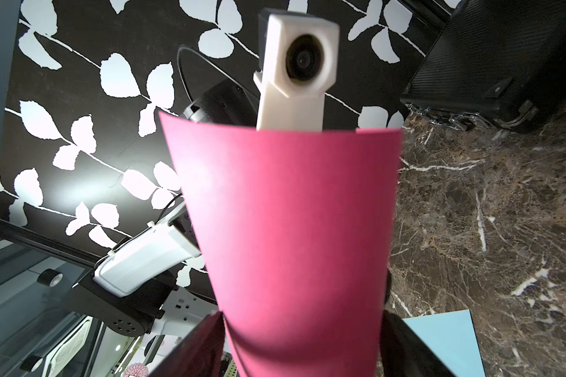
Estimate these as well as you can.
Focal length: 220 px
Input: how much do we shift the wrist sideways to center the fingers on the light blue paper at (445,331)
Output: right by 7.4 inches
Input: Shift the hand to face the pink paper at (291,197): how much over and up or down?
Output: left by 0.1 inches and up by 2.5 inches
Input: remaining end effector advance to the light blue paper at (445,331)?
Output: around 4.5 inches
Input: State the lateral offset of the black case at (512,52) with respect to the gripper tips.
Output: right by 10.9 inches
